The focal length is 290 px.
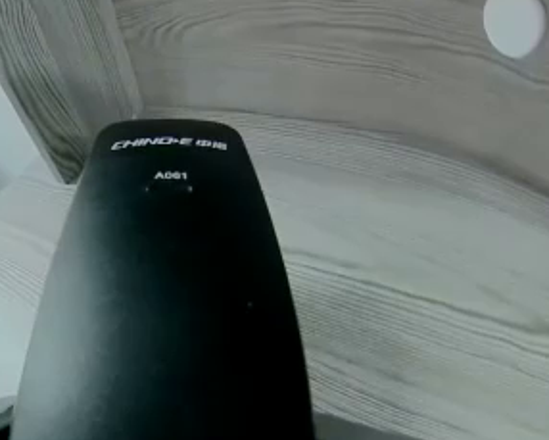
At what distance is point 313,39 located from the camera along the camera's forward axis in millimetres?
213

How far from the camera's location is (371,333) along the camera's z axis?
142 millimetres

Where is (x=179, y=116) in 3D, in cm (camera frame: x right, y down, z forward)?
(-8.3, -10.1, 26.2)

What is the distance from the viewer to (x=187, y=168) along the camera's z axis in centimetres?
12.0

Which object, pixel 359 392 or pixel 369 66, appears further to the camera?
pixel 369 66

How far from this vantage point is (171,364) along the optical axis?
0.259 feet

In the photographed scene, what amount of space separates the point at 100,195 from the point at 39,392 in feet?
0.257

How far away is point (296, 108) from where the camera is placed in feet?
0.840

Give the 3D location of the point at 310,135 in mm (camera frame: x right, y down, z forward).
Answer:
(30, -67, 247)

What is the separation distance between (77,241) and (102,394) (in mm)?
57

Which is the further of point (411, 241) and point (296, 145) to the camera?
point (296, 145)

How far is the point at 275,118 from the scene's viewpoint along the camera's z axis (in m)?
0.261

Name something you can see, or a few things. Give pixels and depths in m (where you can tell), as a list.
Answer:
- table [452,258]
- handset [158,317]: 0.085 m

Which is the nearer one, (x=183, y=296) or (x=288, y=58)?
(x=183, y=296)

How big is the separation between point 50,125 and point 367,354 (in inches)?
9.76

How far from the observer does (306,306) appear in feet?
0.484

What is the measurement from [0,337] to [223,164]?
0.159m

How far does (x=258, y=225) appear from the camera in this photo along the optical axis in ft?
0.392
